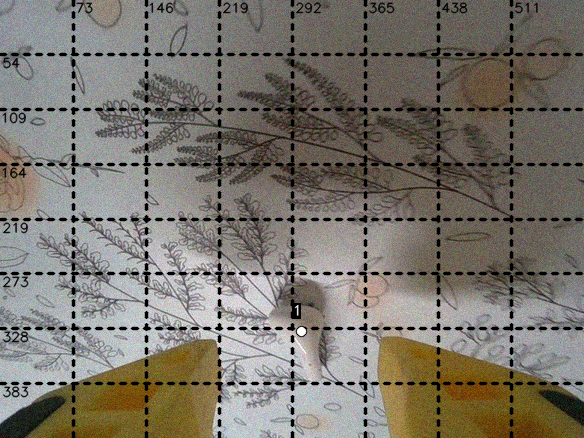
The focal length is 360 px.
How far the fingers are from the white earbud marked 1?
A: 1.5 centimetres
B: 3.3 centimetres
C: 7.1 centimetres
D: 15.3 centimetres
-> A
